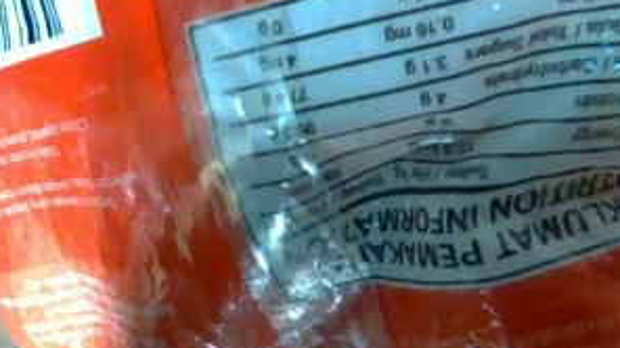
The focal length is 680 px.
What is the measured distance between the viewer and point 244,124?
67 millimetres

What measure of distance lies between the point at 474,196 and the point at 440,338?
1.4cm

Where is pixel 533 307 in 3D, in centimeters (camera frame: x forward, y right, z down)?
(6.2, 2.1, 1.2)

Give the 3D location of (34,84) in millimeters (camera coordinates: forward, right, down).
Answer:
(79, -30, -10)

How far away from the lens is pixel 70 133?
7.8cm

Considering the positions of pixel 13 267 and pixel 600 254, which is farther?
pixel 13 267

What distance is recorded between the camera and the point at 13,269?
88 millimetres

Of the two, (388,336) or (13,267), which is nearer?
(388,336)

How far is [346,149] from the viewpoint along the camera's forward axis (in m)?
0.065

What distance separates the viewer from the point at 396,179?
64 mm

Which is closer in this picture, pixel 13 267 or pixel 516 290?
pixel 516 290

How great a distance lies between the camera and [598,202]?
6.1 cm

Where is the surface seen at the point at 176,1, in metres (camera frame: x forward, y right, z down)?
(0.068, -0.013, -0.017)

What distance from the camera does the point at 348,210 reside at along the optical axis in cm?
6.6

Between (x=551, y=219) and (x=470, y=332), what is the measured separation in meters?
0.013

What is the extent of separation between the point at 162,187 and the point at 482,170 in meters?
0.033

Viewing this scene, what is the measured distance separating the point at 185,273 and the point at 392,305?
2.3 cm

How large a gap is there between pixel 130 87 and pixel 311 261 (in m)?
0.026

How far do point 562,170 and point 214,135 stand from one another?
0.034 meters

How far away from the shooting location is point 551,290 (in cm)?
6.1

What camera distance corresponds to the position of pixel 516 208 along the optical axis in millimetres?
62
